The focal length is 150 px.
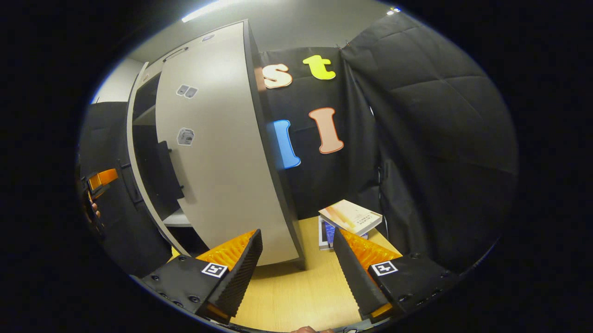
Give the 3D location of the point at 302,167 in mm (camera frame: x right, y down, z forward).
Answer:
(28, -18, 819)

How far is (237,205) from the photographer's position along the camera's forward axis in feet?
0.97

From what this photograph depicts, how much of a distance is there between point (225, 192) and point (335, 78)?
984 mm

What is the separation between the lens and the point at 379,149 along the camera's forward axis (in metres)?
0.83

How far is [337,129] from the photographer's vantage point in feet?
2.74

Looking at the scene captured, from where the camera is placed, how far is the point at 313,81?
2.495 feet

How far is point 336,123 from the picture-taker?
82.9 cm

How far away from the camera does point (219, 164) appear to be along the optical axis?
26.8cm

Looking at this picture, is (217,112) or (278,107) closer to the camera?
(217,112)

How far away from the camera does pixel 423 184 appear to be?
534mm

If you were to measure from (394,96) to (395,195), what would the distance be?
2.133 ft

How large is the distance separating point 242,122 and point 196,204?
229 millimetres

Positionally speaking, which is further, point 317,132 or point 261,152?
point 317,132

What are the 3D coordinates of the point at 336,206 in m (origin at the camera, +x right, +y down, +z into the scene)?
(0.191, 0.206, 0.689)

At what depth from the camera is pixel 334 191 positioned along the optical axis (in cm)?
89.1

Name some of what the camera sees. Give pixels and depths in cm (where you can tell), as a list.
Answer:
- shelf (178, 218): 37.9 cm
- shoe cabinet (139, 138)
- wooden floor (296, 296)

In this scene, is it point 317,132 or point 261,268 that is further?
point 317,132

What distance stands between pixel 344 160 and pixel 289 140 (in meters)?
0.37
